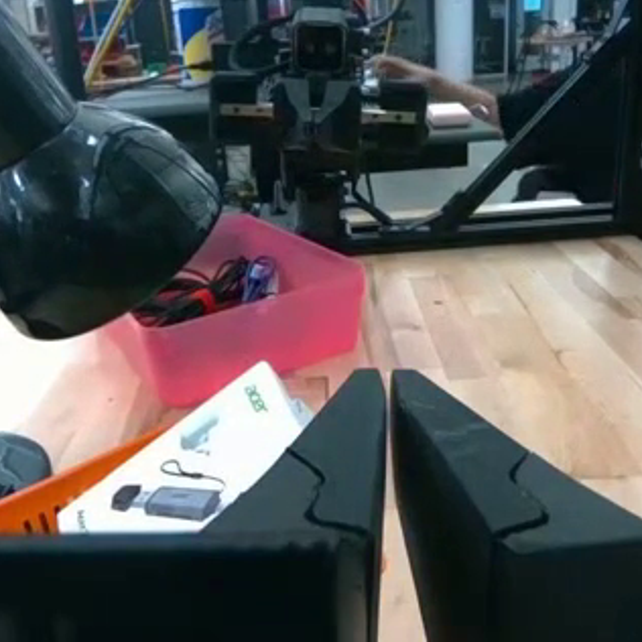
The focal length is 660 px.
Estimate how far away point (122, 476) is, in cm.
29.7
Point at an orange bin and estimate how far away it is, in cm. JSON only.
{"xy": [25, 512], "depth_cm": 30.1}
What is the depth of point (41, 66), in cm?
29.2
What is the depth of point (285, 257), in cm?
59.1
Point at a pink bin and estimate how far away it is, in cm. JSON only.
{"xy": [295, 328], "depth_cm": 50.6}
